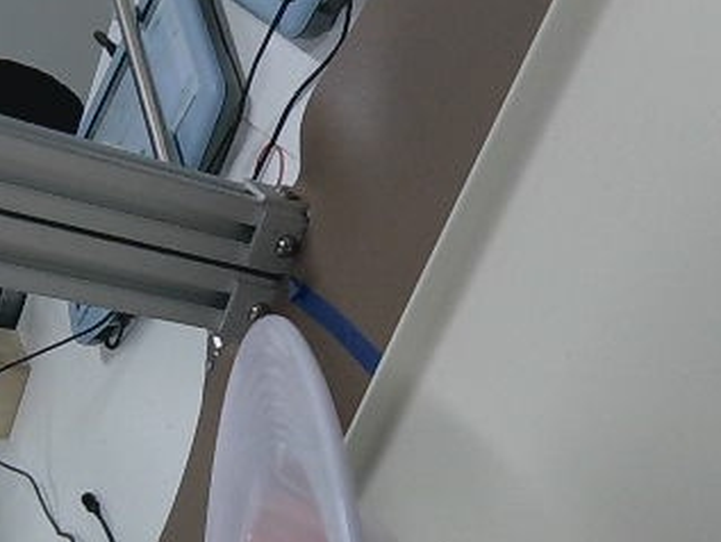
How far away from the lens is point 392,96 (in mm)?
427

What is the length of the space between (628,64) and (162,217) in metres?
0.19

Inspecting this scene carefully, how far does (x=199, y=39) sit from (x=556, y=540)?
476 millimetres

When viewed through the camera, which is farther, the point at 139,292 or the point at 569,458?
the point at 139,292

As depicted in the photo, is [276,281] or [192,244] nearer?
[192,244]

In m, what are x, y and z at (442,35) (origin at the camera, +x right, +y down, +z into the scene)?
(0.031, -0.089, 0.409)

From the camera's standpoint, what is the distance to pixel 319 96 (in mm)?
472

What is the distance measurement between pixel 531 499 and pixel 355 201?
161 mm

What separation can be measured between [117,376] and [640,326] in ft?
1.65

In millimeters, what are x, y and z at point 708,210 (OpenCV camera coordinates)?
(91, -15, 286)

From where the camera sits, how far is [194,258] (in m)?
0.43

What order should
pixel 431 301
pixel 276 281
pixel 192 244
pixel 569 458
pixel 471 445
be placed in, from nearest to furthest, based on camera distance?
pixel 569 458 → pixel 471 445 → pixel 431 301 → pixel 192 244 → pixel 276 281

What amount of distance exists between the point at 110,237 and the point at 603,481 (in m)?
0.22

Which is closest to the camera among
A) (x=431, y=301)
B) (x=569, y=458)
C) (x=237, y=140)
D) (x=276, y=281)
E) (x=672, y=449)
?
(x=672, y=449)

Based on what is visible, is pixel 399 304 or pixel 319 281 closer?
pixel 399 304

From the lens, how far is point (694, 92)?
299 mm

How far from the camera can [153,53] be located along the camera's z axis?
753 millimetres

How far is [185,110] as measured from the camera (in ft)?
2.24

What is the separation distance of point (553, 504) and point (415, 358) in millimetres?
81

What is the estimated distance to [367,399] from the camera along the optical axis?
1.218 feet

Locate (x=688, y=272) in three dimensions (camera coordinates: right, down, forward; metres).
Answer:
(0.087, 0.001, 0.286)

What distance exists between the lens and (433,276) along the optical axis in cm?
35.8

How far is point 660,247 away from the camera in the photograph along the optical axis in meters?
0.29
